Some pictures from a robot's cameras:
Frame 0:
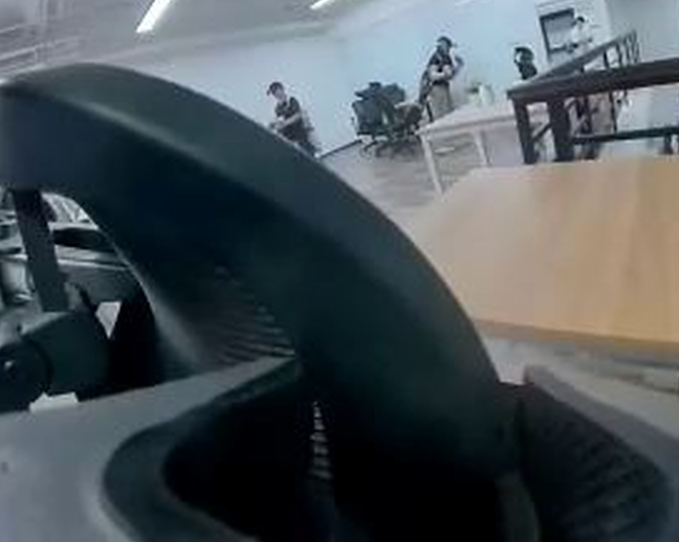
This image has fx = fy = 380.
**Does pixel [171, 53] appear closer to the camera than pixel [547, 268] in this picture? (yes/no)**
No.

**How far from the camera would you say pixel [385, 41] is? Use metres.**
5.42 m.

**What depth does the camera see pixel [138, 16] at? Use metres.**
4.61 m.

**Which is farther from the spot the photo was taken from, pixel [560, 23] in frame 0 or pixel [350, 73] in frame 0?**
Pixel [350, 73] in frame 0.

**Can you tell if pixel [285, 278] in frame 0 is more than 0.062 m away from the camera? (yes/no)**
Yes.

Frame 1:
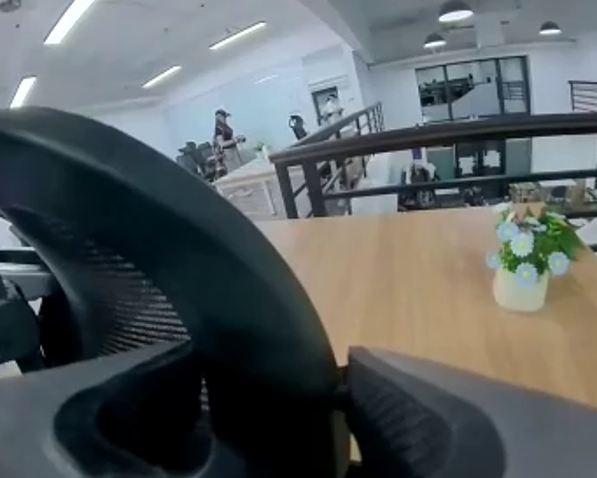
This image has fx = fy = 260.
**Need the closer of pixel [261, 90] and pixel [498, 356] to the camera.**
Pixel [498, 356].

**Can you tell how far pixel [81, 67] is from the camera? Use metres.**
3.68 m.

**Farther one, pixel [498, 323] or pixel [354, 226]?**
Pixel [354, 226].

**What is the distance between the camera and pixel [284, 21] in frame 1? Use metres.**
4.23 m.

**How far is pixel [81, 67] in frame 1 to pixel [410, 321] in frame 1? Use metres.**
6.62 m.

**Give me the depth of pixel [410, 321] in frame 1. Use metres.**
0.51 m.

